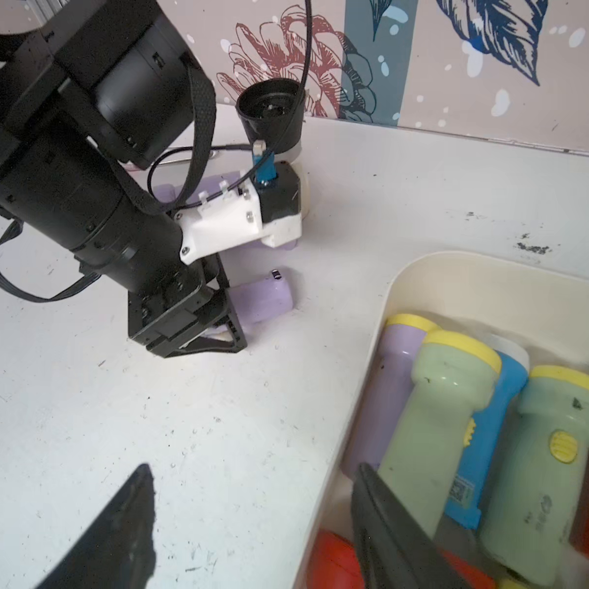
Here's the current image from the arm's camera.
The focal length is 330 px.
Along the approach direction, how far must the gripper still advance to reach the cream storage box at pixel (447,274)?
Estimated 0.170 m.
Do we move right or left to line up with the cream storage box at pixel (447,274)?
Right, that's it.
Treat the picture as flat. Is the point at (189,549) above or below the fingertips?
In the picture, the point at (189,549) is below the fingertips.
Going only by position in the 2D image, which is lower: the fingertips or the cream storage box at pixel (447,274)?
The fingertips are lower in the 2D image.
